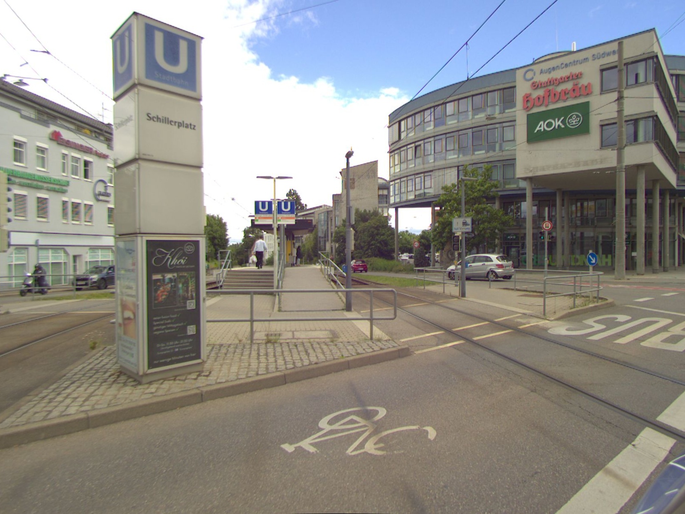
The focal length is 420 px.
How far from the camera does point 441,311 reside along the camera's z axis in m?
11.1

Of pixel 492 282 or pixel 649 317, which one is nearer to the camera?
pixel 649 317

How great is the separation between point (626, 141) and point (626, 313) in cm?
2107

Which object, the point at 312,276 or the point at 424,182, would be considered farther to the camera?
the point at 424,182

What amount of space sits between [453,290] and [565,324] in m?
8.25

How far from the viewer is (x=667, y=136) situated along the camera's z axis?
2796cm

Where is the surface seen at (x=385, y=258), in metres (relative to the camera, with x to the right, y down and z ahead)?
(5.27, 0.12, 51.95)

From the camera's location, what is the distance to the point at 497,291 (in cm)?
1628

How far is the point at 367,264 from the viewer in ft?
177

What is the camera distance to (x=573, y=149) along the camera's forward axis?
93.9ft

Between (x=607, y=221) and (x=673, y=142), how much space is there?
1022 centimetres

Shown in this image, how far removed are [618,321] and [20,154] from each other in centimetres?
3304

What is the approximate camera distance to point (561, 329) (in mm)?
8240

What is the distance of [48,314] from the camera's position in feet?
34.4

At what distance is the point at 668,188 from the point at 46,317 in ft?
150

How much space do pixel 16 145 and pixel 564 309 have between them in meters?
31.7

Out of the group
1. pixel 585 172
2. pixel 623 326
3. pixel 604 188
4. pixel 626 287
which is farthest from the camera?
pixel 604 188

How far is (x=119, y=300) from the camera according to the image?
15.8ft

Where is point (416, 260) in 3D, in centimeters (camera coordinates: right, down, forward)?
(662, 29, 3781)

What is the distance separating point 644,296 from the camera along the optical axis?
47.3ft

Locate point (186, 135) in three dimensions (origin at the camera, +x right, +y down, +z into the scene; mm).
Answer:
(-1753, -1313, 4769)

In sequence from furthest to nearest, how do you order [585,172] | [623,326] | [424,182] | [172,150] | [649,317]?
[424,182], [585,172], [649,317], [623,326], [172,150]

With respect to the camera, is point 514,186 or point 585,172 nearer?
point 585,172
